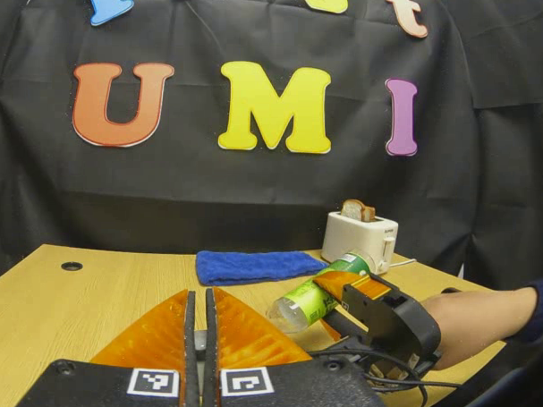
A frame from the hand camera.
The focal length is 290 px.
Compare the depth of pixel 81,93 and pixel 377,66; which is closer to the camera? Use a full sentence.
Measured from the camera, the closer of pixel 81,93 and pixel 377,66 is pixel 81,93.
Say the depth of pixel 309,136. Use a full sentence.
Along the camera's viewing axis, pixel 309,136 is 32.2 inches out.
What's the range from the camera to pixel 169,240? Use a full sentence.
The distance between the camera and pixel 169,240 comes out to 29.6 inches.
distance from camera to pixel 131,147? Use a full sentence.
In camera coordinates, pixel 131,147 has a depth of 27.2 inches.
What's the depth to pixel 259,90? Use a full sentence.
From the viewpoint of this photo, pixel 259,90 is 30.4 inches away.
